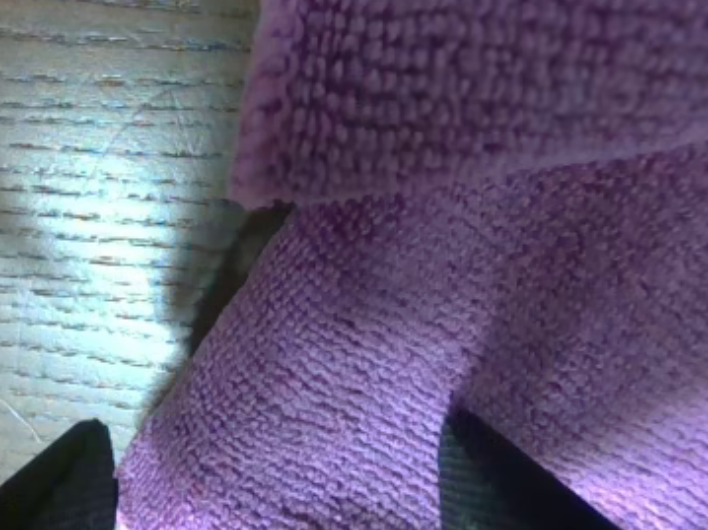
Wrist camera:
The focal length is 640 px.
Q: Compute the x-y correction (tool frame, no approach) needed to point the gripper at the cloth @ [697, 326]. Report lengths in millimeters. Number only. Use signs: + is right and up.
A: [60, 23]
